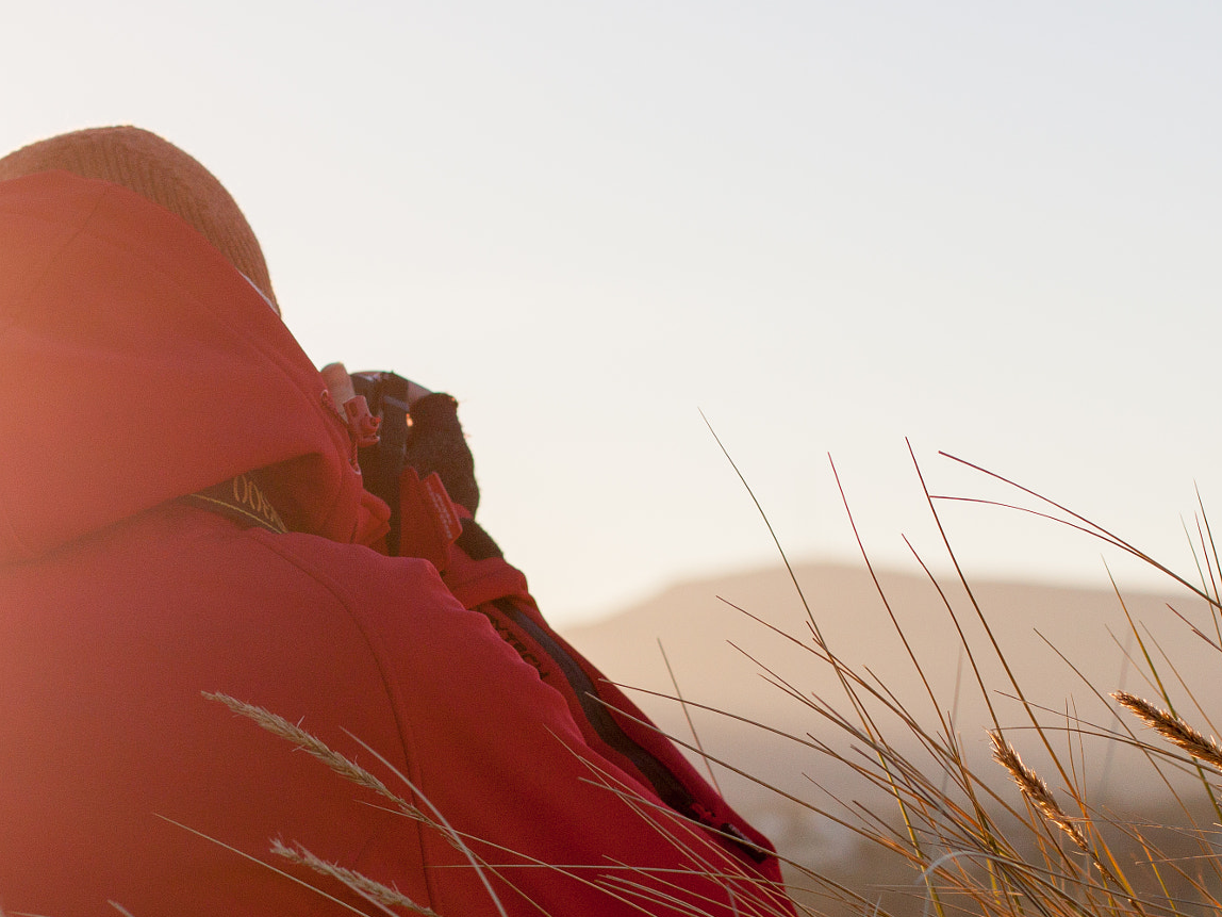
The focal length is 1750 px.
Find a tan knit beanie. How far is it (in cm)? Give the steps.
Location: (149, 182)
Edge pixels: (27, 143), (258, 239)
Size in pixels = sqrt((258 - 27)^2 + (239 - 143)^2) = 250 px
Actual size ≈ 16.3 cm
Depth = focal length * actual size / size in pixels = 1750 * 16.3 / 250 = 114.1 cm
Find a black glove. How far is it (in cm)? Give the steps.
Location: (447, 463)
Edge pixels: (422, 396), (486, 557)
Size in pixels = sqrt((486 - 422)^2 + (557 - 396)^2) = 173 px
Actual size ≈ 12.6 cm
Depth = focal length * actual size / size in pixels = 1750 * 12.6 / 173 = 127.5 cm
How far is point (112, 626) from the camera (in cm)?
85.7
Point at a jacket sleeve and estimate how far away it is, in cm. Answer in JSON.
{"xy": [589, 878], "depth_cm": 90.3}
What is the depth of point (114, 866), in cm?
84.7
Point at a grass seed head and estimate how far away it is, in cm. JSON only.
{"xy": [1189, 740], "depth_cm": 92.5}
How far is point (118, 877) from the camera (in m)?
0.85
